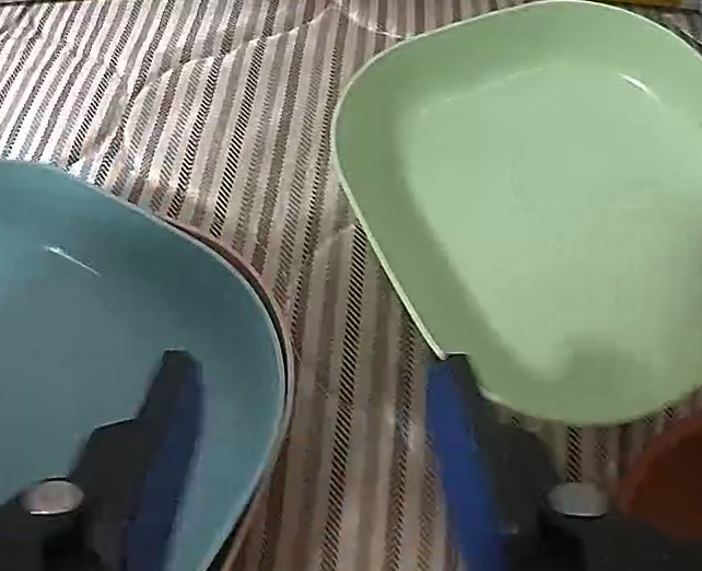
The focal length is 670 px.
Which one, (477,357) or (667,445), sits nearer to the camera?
(667,445)

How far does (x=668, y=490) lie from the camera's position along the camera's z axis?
0.148m

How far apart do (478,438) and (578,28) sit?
0.184m

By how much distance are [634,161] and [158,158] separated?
169 millimetres

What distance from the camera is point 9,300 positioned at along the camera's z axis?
155 mm

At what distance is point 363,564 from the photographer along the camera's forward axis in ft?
0.540

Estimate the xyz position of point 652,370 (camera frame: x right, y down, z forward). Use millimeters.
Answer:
(89, 27, 185)

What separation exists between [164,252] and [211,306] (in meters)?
0.019

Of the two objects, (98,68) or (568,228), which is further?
(98,68)

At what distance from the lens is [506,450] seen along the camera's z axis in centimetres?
9.3

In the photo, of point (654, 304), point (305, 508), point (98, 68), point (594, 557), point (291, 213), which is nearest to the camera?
point (594, 557)

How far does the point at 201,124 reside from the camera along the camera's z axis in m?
0.236

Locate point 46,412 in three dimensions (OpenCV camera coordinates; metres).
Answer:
(-0.069, 0.031, 0.142)

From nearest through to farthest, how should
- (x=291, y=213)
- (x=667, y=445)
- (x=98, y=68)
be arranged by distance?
(x=667, y=445) < (x=291, y=213) < (x=98, y=68)

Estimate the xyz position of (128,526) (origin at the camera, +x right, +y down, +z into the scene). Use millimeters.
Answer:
(-24, 27, 68)

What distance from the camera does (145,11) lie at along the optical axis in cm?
27.0

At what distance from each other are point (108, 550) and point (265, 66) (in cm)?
21.6

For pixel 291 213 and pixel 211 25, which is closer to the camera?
pixel 291 213

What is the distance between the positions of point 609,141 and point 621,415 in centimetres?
11.0

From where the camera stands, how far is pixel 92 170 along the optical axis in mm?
228

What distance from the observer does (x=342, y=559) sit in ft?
0.543

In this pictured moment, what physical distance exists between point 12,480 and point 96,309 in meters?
0.046

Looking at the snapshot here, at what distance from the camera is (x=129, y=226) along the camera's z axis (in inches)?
6.01
